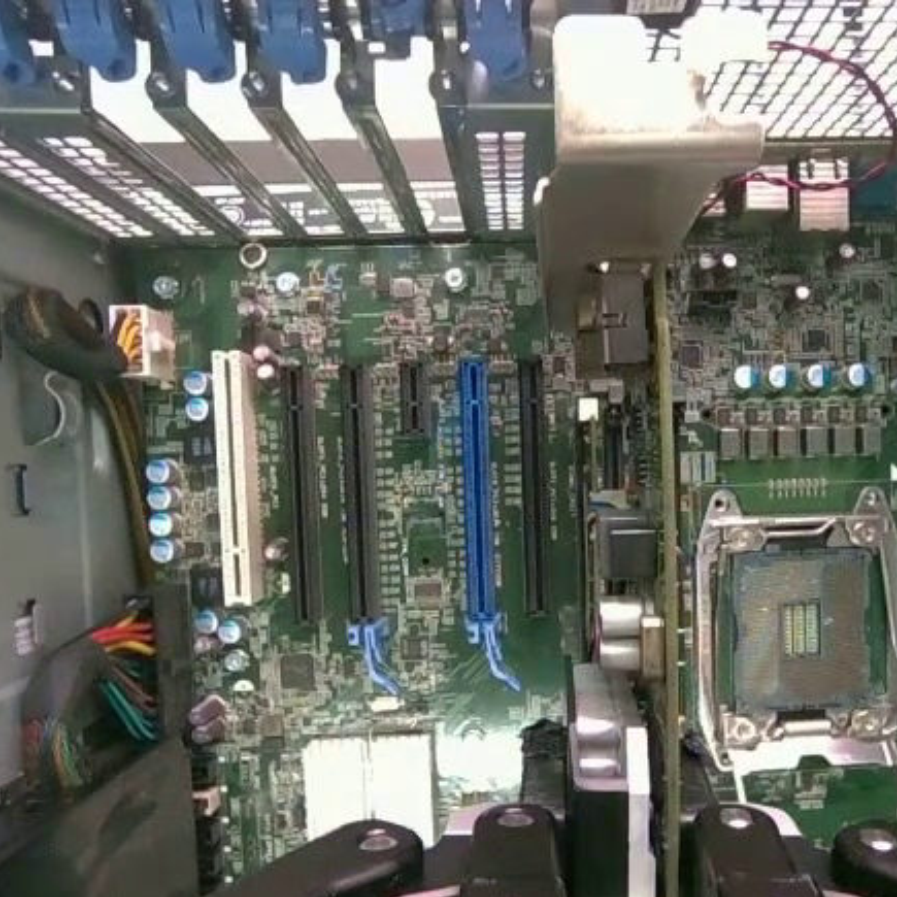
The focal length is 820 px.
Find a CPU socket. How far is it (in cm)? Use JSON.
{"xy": [799, 592], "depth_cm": 29.6}
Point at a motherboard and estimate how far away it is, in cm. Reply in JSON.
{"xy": [390, 458], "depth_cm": 28.7}
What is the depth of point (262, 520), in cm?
28.4
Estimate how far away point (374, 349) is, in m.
0.285
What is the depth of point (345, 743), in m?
0.287
